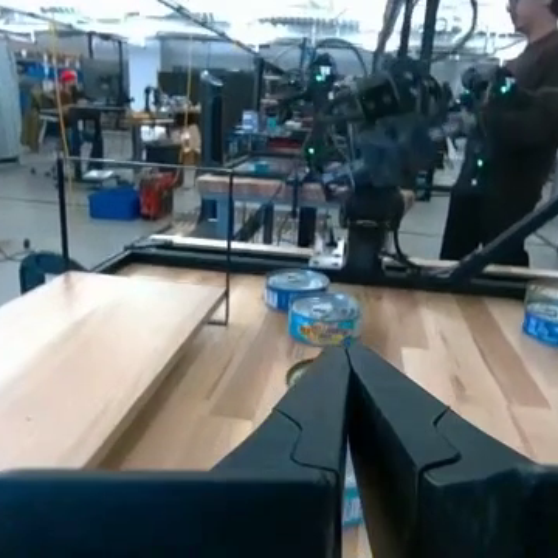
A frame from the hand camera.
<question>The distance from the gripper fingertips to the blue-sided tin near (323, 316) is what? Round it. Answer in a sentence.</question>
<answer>The blue-sided tin near (323, 316) is 0.44 metres away.</answer>
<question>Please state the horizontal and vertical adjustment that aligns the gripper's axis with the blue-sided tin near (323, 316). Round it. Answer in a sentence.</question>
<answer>Move the gripper 0.01 metres right and 0.17 metres down.</answer>
